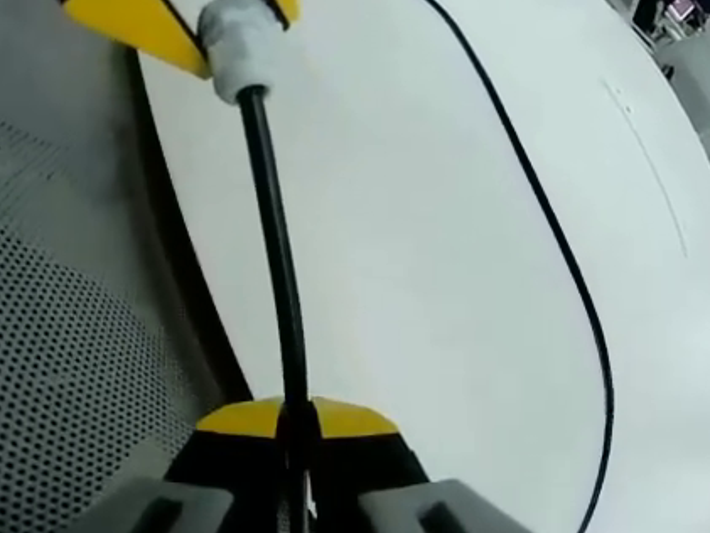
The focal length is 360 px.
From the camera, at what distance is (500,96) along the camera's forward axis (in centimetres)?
27.1

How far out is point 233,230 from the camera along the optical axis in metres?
0.178

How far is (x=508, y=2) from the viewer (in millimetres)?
351

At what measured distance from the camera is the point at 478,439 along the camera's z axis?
0.622ft

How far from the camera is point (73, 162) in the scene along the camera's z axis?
16.0 centimetres

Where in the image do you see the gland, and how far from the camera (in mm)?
[231,36], 71 mm

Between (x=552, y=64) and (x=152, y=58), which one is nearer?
(x=152, y=58)

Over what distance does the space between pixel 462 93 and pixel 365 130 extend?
10.6 cm

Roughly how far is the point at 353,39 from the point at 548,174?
0.194 meters

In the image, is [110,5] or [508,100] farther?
[508,100]

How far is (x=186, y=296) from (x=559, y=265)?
25.5 cm

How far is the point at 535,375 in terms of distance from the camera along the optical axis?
21.2cm

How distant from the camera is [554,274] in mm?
237

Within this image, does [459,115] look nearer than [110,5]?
No

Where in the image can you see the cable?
[275, 274]

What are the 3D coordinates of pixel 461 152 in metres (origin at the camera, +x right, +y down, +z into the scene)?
(0.077, -0.079, 0.237)

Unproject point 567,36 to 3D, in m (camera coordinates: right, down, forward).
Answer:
(0.338, -0.331, 0.382)

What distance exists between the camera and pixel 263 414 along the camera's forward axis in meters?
0.092

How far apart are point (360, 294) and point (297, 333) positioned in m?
0.096
